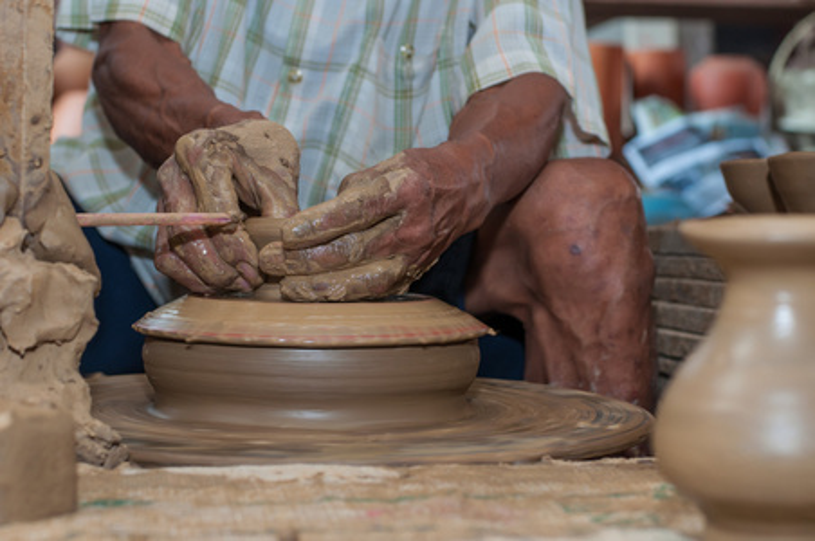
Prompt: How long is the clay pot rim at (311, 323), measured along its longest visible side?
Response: Around 0.26 m, longest side.

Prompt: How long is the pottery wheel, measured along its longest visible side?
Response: 0.39 m, roughly.

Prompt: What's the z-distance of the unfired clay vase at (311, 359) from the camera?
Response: Somewhere near 1.25 m.

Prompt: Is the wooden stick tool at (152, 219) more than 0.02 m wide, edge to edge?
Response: no

